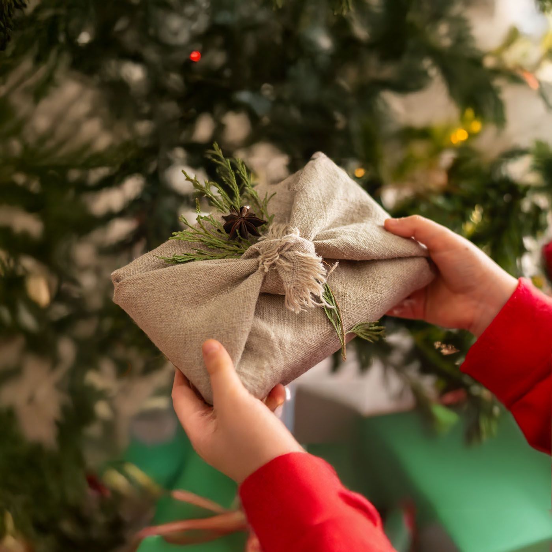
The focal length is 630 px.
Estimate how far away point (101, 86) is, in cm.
48.6
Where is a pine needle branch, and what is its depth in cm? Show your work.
Pixel: (357, 329)
Endpoints: (322, 296), (373, 342)
Apparent span = √((373 − 322)² + (342 − 296)²) = 69 px
True span ≈ 4.8 cm
Depth = focal length × true span / apparent span = 630 × 4.8 / 69 = 43.8 cm
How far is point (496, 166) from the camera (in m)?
0.577
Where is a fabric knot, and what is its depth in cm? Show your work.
Pixel: (292, 266)
Endpoints: (268, 230), (328, 307)
Apparent span = √((328 − 268)² + (307 − 230)²) = 98 px
True span ≈ 6.5 cm
Depth = focal length × true span / apparent span = 630 × 6.5 / 98 = 41.8 cm
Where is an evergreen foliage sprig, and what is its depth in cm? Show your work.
Pixel: (222, 203)
Endpoints: (197, 259), (241, 160)
Apparent span = √((241 − 197)² + (259 − 160)²) = 108 px
True span ≈ 8.0 cm
Depth = focal length × true span / apparent span = 630 × 8.0 / 108 = 46.7 cm
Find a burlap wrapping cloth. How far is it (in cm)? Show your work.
Pixel: (277, 283)
Endpoints: (149, 334), (414, 241)
Apparent span = √((414 − 149)² + (334 − 241)²) = 281 px
True span ≈ 19.2 cm
Depth = focal length × true span / apparent span = 630 × 19.2 / 281 = 43.0 cm
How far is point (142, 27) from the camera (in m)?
0.474
